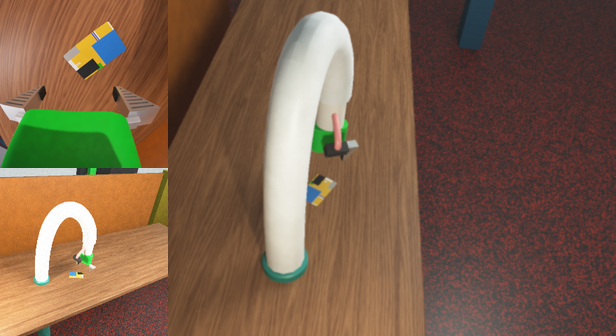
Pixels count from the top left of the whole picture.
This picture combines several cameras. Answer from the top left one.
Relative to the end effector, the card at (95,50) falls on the right.
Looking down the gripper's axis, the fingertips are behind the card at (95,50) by 0.057 m.
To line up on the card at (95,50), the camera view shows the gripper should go up.
